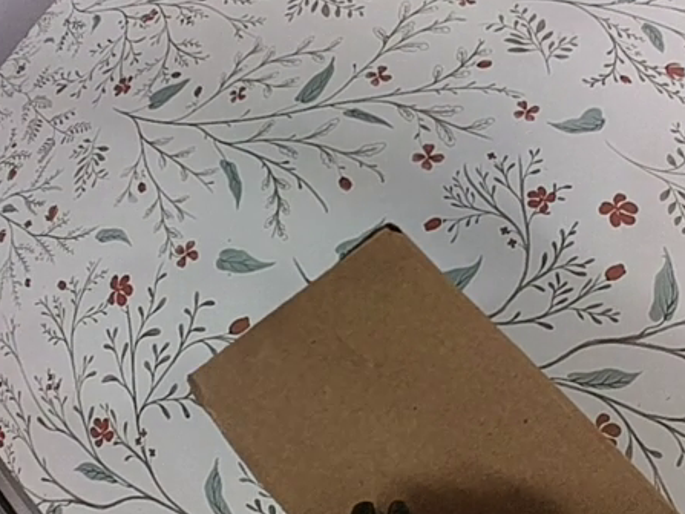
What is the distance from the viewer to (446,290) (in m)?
0.11

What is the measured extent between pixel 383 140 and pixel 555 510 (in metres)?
0.20

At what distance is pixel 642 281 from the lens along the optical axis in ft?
0.63

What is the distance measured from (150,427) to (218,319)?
0.208ft

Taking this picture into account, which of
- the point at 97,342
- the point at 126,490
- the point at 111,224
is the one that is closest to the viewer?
the point at 126,490

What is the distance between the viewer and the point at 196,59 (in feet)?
1.08

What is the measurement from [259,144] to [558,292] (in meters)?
0.17

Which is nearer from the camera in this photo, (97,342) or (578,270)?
(578,270)

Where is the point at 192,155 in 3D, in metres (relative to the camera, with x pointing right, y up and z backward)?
(-0.088, 0.059, -0.294)

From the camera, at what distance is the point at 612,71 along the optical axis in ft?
0.77

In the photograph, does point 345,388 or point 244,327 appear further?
point 244,327

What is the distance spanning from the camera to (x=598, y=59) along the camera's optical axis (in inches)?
9.38

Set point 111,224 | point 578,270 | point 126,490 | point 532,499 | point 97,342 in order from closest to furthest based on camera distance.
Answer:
1. point 532,499
2. point 578,270
3. point 126,490
4. point 97,342
5. point 111,224

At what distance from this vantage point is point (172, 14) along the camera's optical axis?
36.5 cm

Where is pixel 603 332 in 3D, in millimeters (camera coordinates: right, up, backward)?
(104, -30, -190)

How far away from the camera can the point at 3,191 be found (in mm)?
350

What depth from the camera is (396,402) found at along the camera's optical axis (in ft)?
0.34

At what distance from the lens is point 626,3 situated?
0.810 feet

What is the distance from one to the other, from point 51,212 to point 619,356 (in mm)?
343

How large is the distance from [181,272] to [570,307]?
188 millimetres

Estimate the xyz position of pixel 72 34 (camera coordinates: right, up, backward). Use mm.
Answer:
(-252, 203, -411)

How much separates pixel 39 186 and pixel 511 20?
333 millimetres

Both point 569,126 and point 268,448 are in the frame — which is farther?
point 569,126
